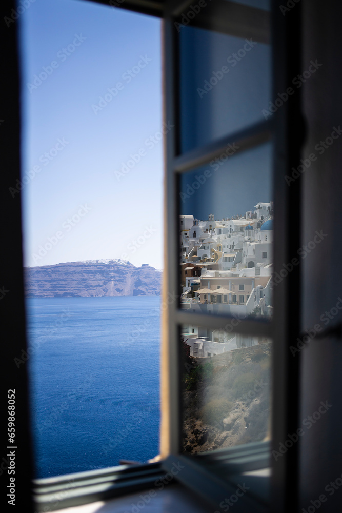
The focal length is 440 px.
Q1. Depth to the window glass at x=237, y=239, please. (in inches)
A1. Close to 38.5 inches.

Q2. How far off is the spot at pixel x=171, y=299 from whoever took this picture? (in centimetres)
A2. I'd say 105.6 centimetres.

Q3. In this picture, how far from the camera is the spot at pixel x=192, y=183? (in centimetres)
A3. Its depth is about 105.7 centimetres.

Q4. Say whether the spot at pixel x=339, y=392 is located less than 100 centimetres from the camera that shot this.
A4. yes

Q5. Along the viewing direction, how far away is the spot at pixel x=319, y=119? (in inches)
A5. Roughly 31.4 inches from the viewpoint.

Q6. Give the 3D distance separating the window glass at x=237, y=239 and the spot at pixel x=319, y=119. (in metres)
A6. 0.303 metres

